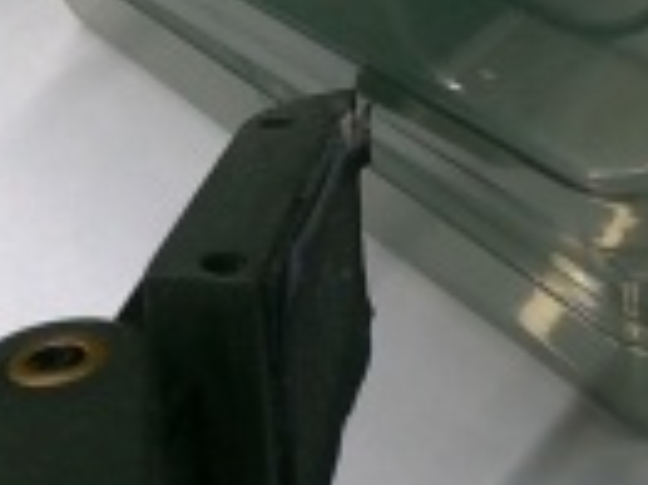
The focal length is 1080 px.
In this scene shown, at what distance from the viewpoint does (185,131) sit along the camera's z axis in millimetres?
173

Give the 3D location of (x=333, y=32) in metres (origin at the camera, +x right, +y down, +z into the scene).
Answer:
(0.001, -0.019, 0.098)

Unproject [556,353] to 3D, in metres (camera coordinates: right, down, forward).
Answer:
(0.027, 0.013, 0.123)

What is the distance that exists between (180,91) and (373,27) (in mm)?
81

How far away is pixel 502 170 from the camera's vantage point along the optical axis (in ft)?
0.276

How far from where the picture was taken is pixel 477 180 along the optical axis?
0.090 meters

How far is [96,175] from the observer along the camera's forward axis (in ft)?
0.566

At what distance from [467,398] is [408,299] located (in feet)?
0.052

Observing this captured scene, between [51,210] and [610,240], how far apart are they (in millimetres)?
111

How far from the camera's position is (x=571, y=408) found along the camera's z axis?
130mm

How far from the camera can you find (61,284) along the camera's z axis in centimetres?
16.3

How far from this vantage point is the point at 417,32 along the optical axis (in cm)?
9.3

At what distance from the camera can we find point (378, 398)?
13.9 cm

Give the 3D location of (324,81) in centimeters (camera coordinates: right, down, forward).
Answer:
(0.0, -1.5, 10.4)

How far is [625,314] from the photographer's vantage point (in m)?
0.089
